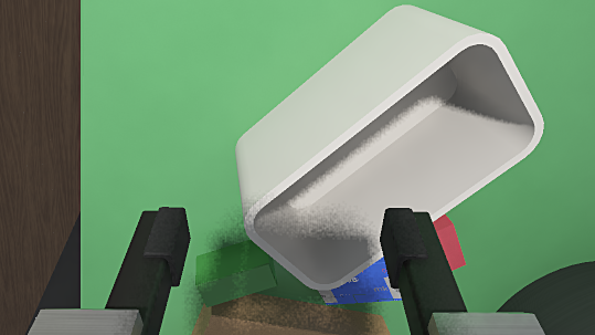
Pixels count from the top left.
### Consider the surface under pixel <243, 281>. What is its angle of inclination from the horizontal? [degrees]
0

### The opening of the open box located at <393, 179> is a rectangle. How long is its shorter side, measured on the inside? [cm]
7

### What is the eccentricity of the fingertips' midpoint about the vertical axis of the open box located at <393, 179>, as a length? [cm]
8

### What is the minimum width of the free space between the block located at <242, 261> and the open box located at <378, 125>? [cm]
3

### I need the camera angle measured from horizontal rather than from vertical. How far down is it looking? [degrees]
59

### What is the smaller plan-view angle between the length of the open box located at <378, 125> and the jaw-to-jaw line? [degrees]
39

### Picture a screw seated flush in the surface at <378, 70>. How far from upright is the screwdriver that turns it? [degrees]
90

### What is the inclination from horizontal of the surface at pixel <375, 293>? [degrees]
24

